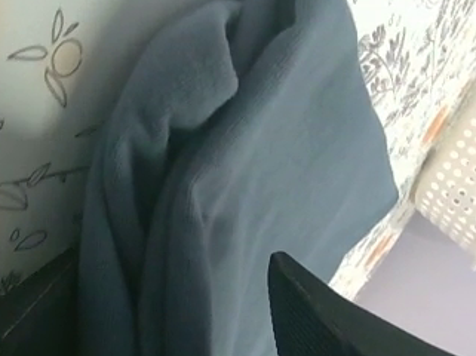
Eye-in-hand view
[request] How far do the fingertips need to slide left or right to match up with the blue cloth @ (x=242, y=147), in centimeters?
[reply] right 1.6 centimeters
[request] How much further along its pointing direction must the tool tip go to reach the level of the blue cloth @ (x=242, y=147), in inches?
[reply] 0.5 inches
